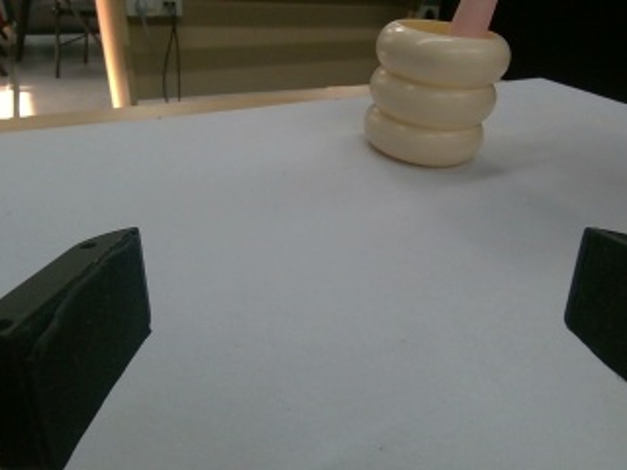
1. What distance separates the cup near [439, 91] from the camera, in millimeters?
316
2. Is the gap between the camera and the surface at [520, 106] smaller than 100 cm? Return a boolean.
True
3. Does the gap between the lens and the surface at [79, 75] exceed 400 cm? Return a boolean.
False
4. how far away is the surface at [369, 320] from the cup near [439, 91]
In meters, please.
0.195
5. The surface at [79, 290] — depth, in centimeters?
6.7
